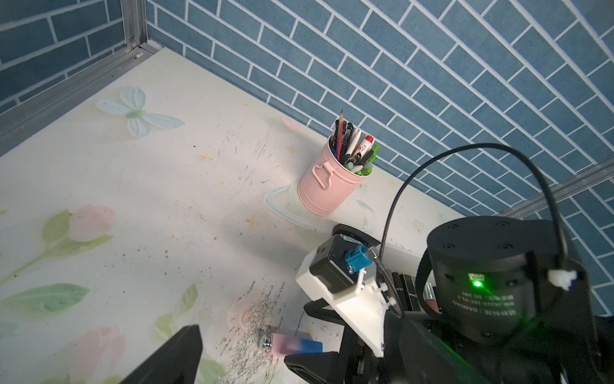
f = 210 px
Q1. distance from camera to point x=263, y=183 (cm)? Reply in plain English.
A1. Point x=263, y=183 sits 39.6 centimeters from the camera.

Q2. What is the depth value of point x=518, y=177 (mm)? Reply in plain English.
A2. Point x=518, y=177 lies at roughly 654 millimeters from the camera.

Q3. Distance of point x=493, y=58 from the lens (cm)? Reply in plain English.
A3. Point x=493, y=58 has a depth from the camera of 45.4 centimeters.

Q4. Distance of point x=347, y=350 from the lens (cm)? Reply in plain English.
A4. In camera coordinates, point x=347, y=350 has a depth of 17.5 centimeters.

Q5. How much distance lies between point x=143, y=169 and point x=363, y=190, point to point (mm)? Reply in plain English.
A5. As the crow flies, point x=143, y=169 to point x=363, y=190 is 448 millimeters.

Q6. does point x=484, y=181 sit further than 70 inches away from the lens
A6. no

